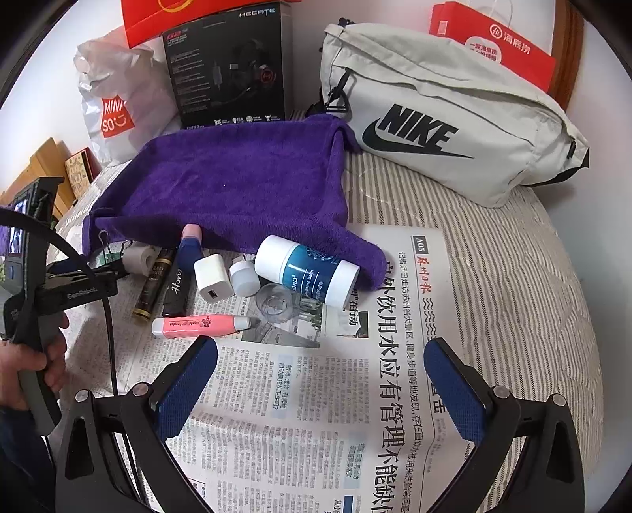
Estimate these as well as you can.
Please report the distance between the lens and the point at [269, 449].
12.5cm
Please report the distance between the lens and the point at [138, 294].
18.8cm
Please report the distance between the lens and the point at [411, 251].
21.0cm
Please report the distance between the lens and the point at [462, 131].
20.7cm
Please report the distance between the lens and the point at [247, 282].
18.2cm
Please report the distance between the lens and the point at [175, 89].
28.3cm
Along the viewing direction, how far away is the point at [126, 193]?
26.4cm
